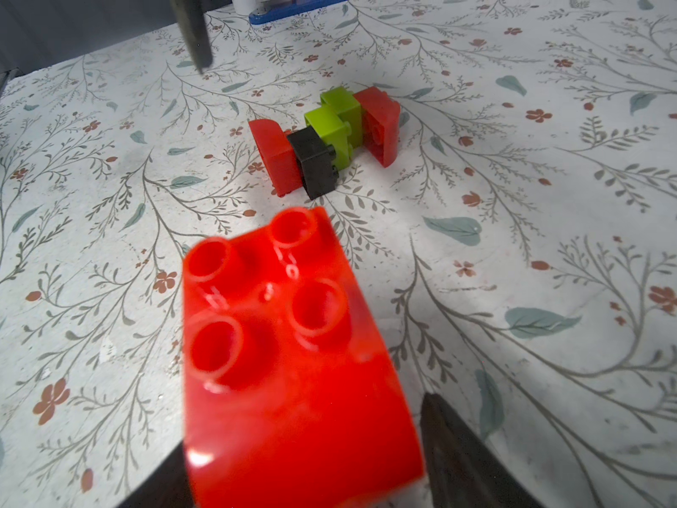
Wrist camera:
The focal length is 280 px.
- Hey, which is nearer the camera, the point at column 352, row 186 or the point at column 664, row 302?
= point at column 664, row 302
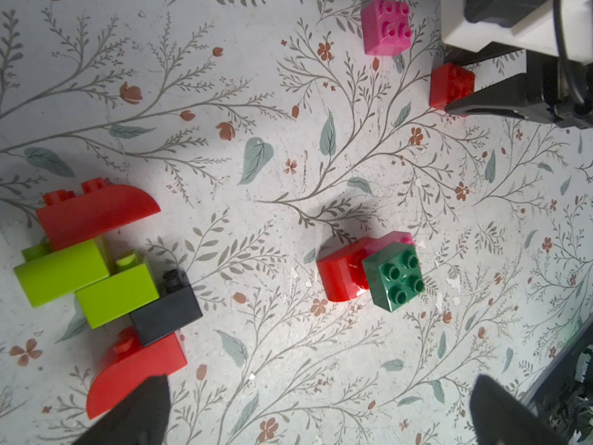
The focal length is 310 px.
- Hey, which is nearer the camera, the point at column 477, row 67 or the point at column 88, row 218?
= point at column 88, row 218
